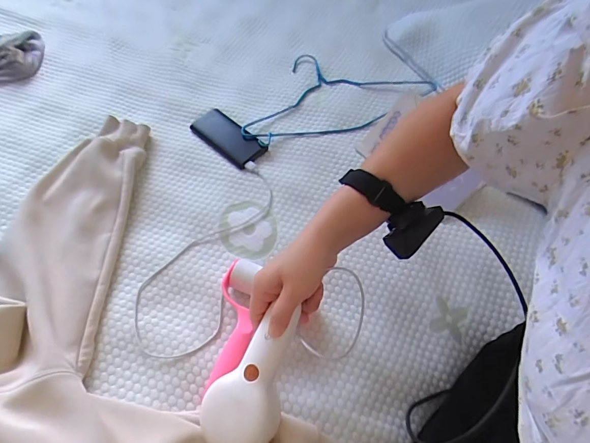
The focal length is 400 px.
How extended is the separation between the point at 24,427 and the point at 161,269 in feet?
0.789

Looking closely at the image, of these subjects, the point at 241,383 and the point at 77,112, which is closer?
the point at 241,383

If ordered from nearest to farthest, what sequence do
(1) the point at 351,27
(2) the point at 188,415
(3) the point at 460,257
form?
(2) the point at 188,415, (3) the point at 460,257, (1) the point at 351,27

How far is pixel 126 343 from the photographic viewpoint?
51.3 centimetres

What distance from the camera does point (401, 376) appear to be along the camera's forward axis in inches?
20.25

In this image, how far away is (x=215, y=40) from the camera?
876mm

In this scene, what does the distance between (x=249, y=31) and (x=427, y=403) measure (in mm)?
806

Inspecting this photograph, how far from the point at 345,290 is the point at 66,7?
91.9 cm

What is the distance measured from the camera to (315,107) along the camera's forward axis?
0.769 metres

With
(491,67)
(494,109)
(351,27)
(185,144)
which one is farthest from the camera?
(351,27)

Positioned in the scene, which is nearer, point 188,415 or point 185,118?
point 188,415

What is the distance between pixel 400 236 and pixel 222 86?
0.551 metres

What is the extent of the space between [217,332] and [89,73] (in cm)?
63.1

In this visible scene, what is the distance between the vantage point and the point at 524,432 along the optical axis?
0.346 m

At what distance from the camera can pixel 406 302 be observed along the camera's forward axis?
0.563 m

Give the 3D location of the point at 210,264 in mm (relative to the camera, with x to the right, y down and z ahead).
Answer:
(-126, 64, 589)

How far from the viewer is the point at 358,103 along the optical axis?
0.770 metres

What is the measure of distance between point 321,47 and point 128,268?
58.7 cm

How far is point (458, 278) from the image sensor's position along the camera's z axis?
1.922 ft

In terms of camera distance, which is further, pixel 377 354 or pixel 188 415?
pixel 377 354

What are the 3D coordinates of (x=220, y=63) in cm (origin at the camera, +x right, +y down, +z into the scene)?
(-15.6, -33.3, 83.4)

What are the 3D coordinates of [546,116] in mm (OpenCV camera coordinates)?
(154, -65, 243)

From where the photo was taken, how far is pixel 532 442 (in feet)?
1.064
